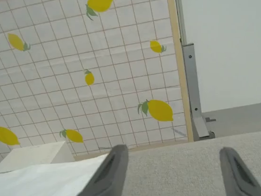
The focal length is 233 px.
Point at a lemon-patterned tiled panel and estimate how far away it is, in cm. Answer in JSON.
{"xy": [28, 80], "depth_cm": 74.7}
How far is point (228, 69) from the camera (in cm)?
91.8
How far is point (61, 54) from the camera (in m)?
0.704
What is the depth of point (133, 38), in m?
0.678
